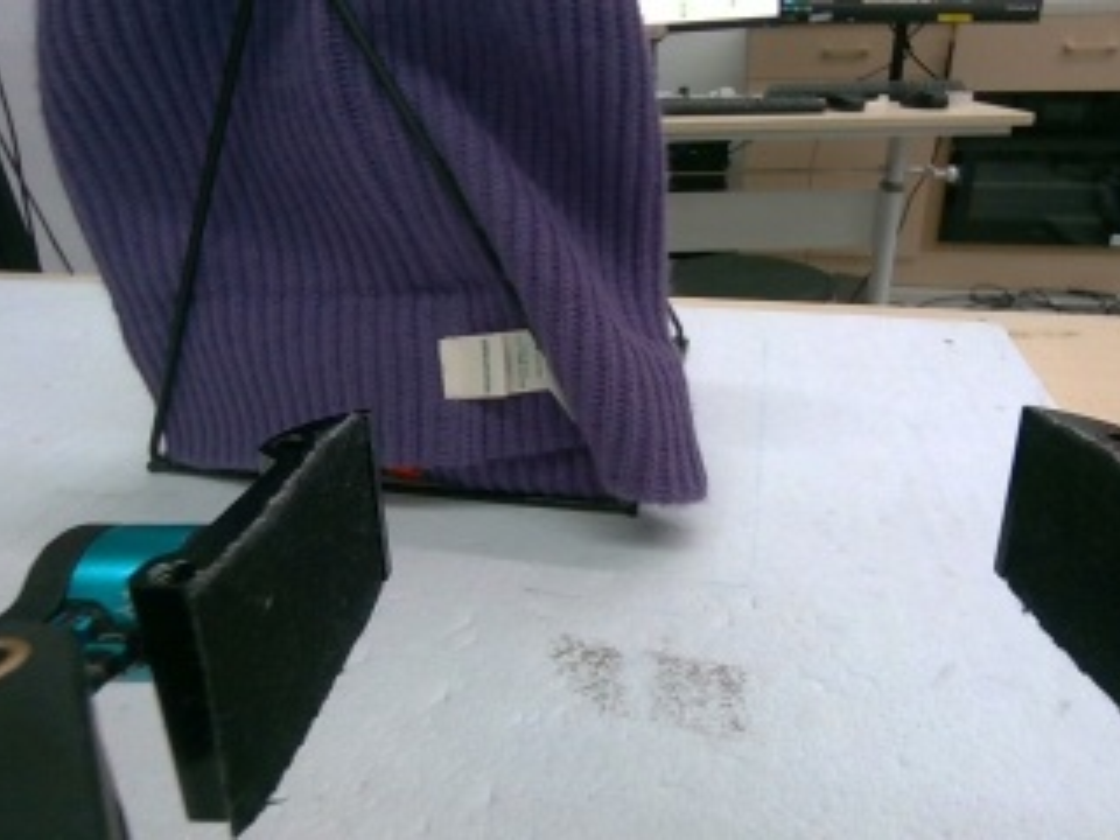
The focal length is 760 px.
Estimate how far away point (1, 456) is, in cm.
30.8
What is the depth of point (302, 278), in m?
0.255
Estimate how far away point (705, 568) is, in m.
0.233
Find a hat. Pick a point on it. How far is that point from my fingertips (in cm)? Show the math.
Where the fingertips would meet: pixel (673, 462), depth ~ 11.2 cm
Hat: pixel (379, 246), depth ~ 24.6 cm
Ahead = object depth - fingertip depth = 24.6 - 11.2 = 13.4 cm
Right of the fingertips ~ -8.4 cm
Down from the fingertips ~ -6.2 cm
Total distance = sqrt(ahead**2 + right**2 + down**2) = sqrt(13.4**2 + (-8.4)**2 + (-6.2)**2) = 17.0 cm
